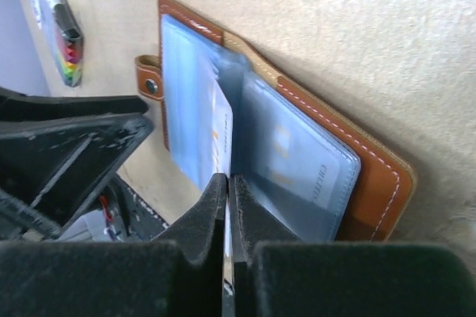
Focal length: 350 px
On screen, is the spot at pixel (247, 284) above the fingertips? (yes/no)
No.
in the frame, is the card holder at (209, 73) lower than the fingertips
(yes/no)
No.
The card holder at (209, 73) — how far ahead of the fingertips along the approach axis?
About 1.4 in.
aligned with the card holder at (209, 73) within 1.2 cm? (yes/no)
no
